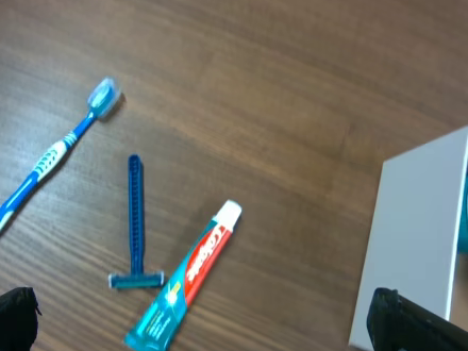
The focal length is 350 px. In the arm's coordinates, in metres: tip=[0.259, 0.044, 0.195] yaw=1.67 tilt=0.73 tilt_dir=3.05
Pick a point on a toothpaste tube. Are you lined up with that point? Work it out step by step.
Toothpaste tube: pixel (186, 283)
Where the gripper would land, going straight down: (164, 284)
Gap right in the image ~ 0.018 m
Gap up in the image ~ 0.001 m
Image right, in the arm's axes = (cos(yaw), sin(yaw)) = (cos(1.67), sin(1.67)) = (-0.099, 0.995)
Image up, in the arm's axes = (-sin(yaw), cos(yaw)) = (-0.995, -0.099)
Move = gap right * image right + gap up * image up = 0.018 * (-0.099, 0.995) + 0.001 * (-0.995, -0.099) = (-0.003, 0.018) m
New position = tip + move = (0.259, 0.044) + (-0.003, 0.018) = (0.256, 0.062) m
Length of the move = sqrt((-0.003)**2 + 0.018**2) = 0.018 m
Lined up (within 0.02 m)? 0.018 < 0.02, so yes
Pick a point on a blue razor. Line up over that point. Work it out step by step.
Blue razor: pixel (136, 224)
Where the gripper would land, going straight down: (164, 284)
Gap right in the image ~ -0.025 m
Gap up in the image ~ 0.050 m
Image right, in the arm's axes = (cos(yaw), sin(yaw)) = (cos(1.67), sin(1.67)) = (-0.099, 0.995)
Image up, in the arm's axes = (-sin(yaw), cos(yaw)) = (-0.995, -0.099)
Move = gap right * image right + gap up * image up = -0.025 * (-0.099, 0.995) + 0.050 * (-0.995, -0.099) = (-0.047, -0.030) m
New position = tip + move = (0.259, 0.044) + (-0.047, -0.030) = (0.212, 0.014) m
Length of the move = sqrt((-0.047)**2 + (-0.030)**2) = 0.056 m
Already lined up (within 0.02 m)? 0.056 >= 0.02, so no
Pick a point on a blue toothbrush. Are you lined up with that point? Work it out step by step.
Blue toothbrush: pixel (46, 165)
Where the gripper would land, going straight down: (164, 284)
Gap right in the image ~ -0.103 m
Gap up in the image ~ 0.097 m
Image right, in the arm's axes = (cos(yaw), sin(yaw)) = (cos(1.67), sin(1.67)) = (-0.099, 0.995)
Image up, in the arm's axes = (-sin(yaw), cos(yaw)) = (-0.995, -0.099)
Move = gap right * image right + gap up * image up = -0.103 * (-0.099, 0.995) + 0.097 * (-0.995, -0.099) = (-0.086, -0.112) m
New position = tip + move = (0.259, 0.044) + (-0.086, -0.112) = (0.173, -0.068) m
Length of the move = sqrt((-0.086)**2 + (-0.112)**2) = 0.141 m
Lined up (within 0.02 m)? 0.141 >= 0.02, so no
